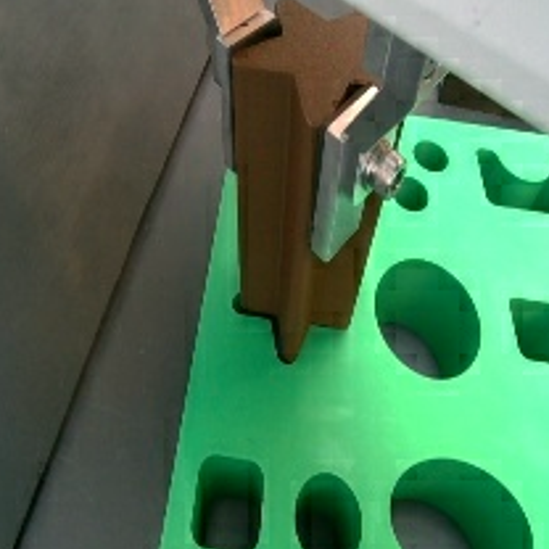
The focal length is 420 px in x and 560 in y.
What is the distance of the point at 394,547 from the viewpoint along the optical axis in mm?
160

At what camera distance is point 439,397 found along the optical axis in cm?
18.9

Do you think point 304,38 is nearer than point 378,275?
Yes

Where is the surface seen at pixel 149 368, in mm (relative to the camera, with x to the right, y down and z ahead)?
(-73, 41, 239)

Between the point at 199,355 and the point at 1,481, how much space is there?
0.342 feet

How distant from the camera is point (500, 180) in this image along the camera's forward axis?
26.8 cm

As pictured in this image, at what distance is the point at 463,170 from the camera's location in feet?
0.84

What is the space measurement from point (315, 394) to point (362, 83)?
103mm

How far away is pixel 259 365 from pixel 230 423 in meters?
0.02

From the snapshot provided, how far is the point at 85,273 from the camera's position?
0.24 metres

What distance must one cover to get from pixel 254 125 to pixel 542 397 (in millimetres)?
162

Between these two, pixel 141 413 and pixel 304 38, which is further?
pixel 141 413

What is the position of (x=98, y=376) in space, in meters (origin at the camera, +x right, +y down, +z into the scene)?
(-0.102, 0.044, 0.235)

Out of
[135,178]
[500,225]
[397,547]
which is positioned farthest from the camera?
[135,178]

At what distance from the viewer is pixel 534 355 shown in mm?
231

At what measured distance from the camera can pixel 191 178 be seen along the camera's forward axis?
310 mm

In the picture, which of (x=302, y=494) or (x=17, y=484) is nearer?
(x=302, y=494)

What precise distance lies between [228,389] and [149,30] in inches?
9.29

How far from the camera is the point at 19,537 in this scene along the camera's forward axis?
0.642 feet

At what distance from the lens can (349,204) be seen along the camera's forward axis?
137 millimetres

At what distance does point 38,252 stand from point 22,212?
0.058ft

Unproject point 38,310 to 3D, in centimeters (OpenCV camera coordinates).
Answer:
(-12.7, 1.4, 21.6)

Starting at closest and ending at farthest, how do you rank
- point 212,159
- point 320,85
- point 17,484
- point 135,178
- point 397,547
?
point 320,85
point 397,547
point 17,484
point 135,178
point 212,159
